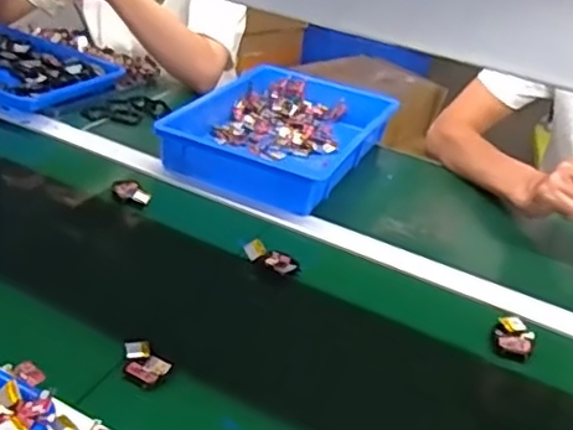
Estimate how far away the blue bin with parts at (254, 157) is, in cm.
103.5
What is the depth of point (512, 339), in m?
0.738
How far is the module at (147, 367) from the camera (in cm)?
66.4
